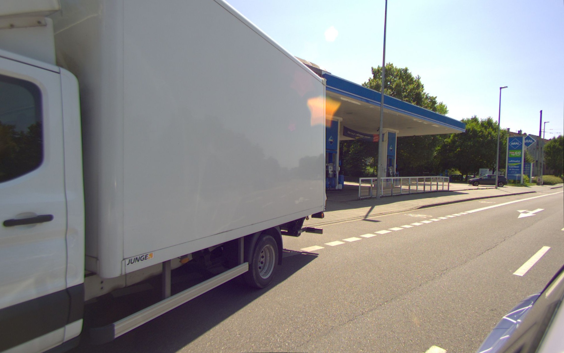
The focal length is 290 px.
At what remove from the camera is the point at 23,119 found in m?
1.77

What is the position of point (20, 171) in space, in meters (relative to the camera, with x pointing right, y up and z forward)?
(-1.50, 0.01, 1.69)

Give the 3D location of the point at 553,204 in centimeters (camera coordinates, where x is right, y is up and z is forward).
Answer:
(1461, -159, 1545)

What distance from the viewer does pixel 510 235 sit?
7413 millimetres

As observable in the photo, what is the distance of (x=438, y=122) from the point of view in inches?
810

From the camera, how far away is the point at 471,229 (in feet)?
27.1

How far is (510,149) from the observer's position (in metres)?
43.2

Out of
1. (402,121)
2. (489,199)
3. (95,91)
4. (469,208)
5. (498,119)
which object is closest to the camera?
(95,91)

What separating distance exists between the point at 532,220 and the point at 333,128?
11088 millimetres

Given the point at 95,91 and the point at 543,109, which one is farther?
the point at 543,109

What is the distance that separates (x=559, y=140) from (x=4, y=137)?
93.7m

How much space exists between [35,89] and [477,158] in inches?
2477

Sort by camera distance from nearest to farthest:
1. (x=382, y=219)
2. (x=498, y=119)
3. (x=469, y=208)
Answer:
(x=382, y=219) < (x=469, y=208) < (x=498, y=119)

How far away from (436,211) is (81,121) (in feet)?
41.7

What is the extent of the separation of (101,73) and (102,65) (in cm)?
5

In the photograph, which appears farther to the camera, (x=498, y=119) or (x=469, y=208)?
(x=498, y=119)

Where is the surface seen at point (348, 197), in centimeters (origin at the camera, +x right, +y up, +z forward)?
(368, -125, 1533)

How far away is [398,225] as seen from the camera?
28.6ft

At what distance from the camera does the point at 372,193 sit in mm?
18190

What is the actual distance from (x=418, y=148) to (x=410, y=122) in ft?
66.3

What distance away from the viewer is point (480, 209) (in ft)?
42.8

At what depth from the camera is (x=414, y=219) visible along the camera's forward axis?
9.91 m

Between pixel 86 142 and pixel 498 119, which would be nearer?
pixel 86 142
